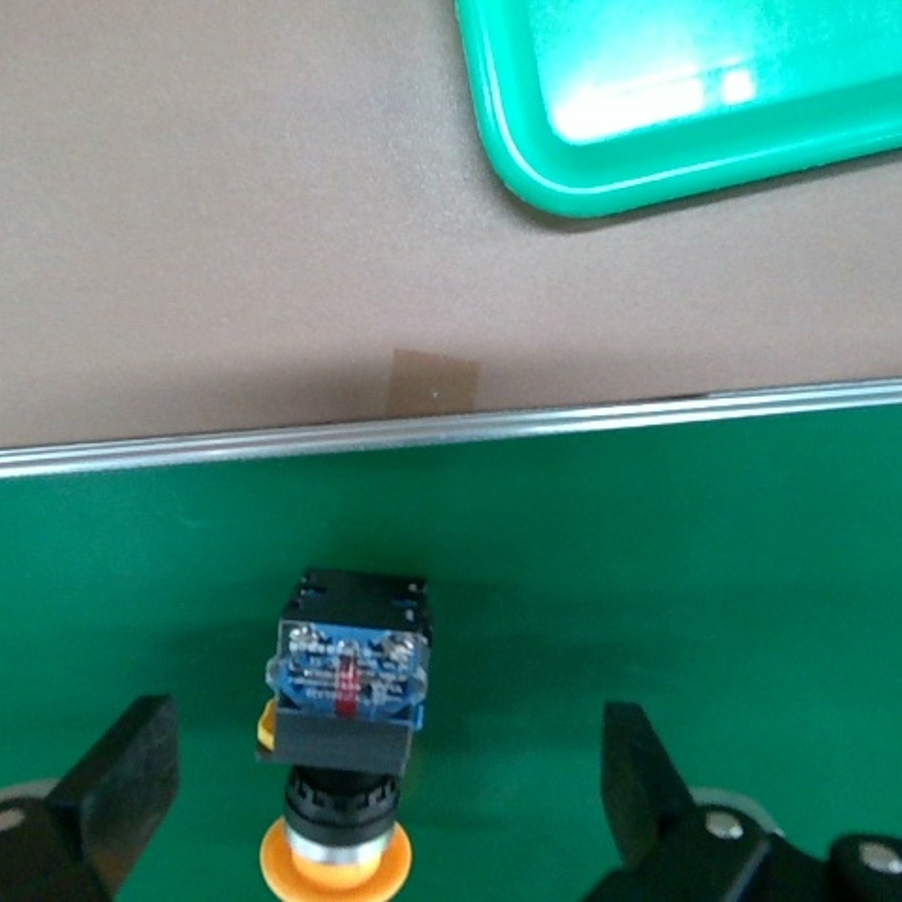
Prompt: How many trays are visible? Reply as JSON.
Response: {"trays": 1}

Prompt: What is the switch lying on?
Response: It is lying on a flat green surface.

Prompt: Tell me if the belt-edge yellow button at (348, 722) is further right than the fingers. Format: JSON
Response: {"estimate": false}

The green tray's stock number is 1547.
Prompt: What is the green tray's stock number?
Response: The green tray's stock number is 1547.

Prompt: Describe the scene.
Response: A push-button switch with an orange-yellow cap and a black and blue body lies on a green surface between two dark gripper fingers. A metal strip separates the green area from a brownish surface. Part of a shiny green tray shows at the top right.

